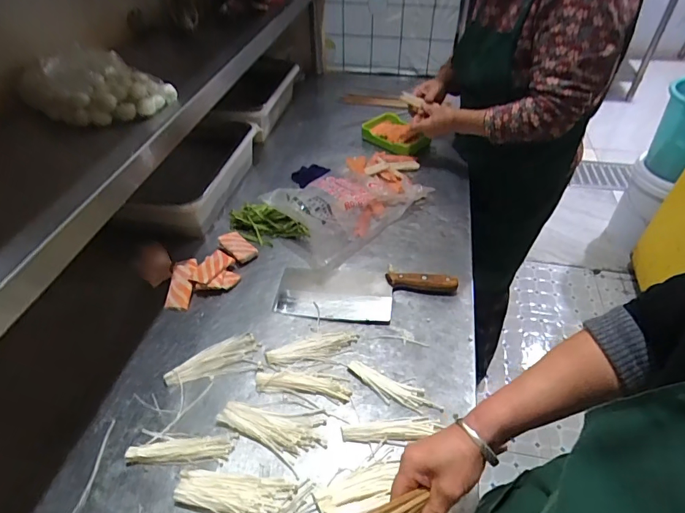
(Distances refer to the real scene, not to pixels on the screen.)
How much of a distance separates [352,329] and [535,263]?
139.2 cm

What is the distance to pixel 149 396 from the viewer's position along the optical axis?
25.11 inches

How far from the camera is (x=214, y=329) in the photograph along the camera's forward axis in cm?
72.8

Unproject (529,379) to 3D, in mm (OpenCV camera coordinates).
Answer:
(191, 125, 435)

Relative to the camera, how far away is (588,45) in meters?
0.735

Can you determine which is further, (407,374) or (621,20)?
(621,20)

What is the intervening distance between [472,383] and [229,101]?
2.889 feet

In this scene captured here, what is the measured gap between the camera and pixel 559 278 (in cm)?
179.1

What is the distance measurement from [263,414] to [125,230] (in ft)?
1.840

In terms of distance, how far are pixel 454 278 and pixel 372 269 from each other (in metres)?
0.156

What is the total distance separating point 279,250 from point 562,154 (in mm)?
661

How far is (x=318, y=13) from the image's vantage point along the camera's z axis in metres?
1.487

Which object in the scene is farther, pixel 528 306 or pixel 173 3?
pixel 528 306

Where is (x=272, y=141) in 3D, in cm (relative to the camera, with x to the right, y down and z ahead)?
(-19.0, -31.1, 115.4)

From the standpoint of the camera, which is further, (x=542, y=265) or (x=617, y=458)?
(x=542, y=265)

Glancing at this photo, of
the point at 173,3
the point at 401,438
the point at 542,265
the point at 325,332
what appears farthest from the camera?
the point at 542,265

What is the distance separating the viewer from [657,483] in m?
0.242

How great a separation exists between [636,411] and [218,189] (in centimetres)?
84.1

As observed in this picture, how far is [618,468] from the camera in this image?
0.272 m

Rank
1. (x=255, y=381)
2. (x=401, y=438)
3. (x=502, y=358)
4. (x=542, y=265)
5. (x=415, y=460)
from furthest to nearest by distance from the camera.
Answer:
(x=542, y=265)
(x=502, y=358)
(x=255, y=381)
(x=401, y=438)
(x=415, y=460)

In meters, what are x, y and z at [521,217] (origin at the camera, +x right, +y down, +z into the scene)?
(0.438, -0.095, 1.041)

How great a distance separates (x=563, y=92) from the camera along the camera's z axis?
2.529ft

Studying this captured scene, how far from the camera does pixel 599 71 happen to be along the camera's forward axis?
0.776 meters
